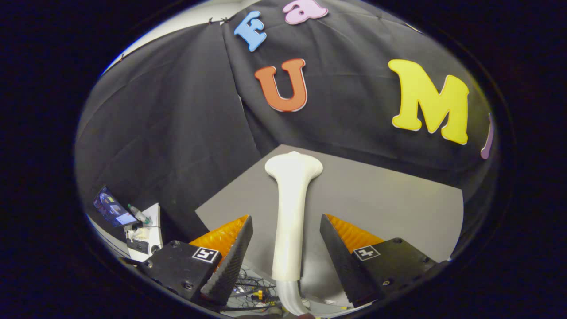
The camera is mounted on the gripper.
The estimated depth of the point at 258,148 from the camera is 1006mm.
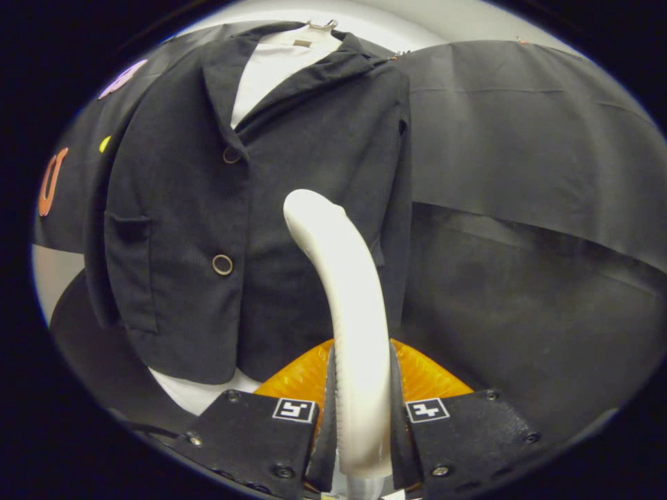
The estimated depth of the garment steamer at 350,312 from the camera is 113mm.
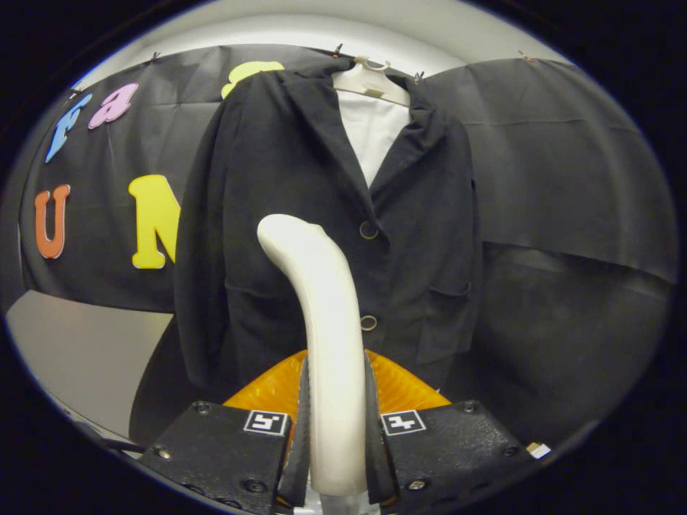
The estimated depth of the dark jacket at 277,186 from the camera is 219mm.
